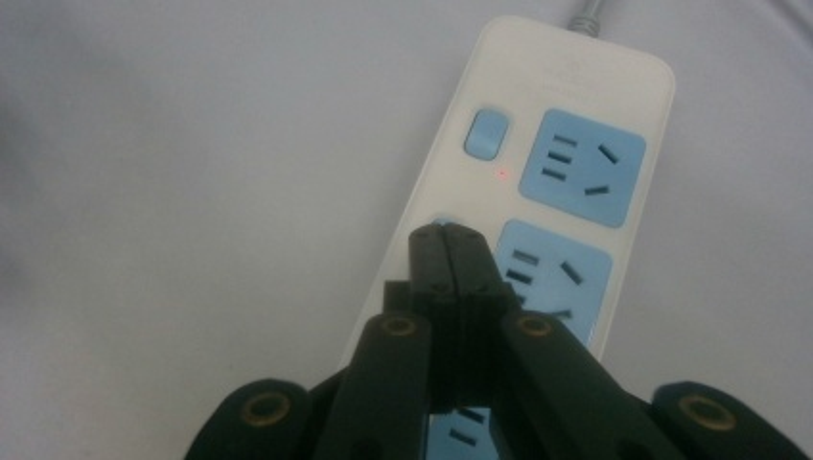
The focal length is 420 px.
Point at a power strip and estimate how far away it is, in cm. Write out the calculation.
Location: (539, 165)
Endpoints: (417, 184), (630, 246)
Span in pixels = sqrt((630 - 417)**2 + (246 - 184)**2) = 222 px
Actual span ~ 7.0 cm
Distance = focal length * actual span / span in pixels = 420 * 7.0 / 222 = 13.2 cm
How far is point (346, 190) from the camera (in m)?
0.169
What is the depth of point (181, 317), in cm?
15.8
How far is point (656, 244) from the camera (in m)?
0.158
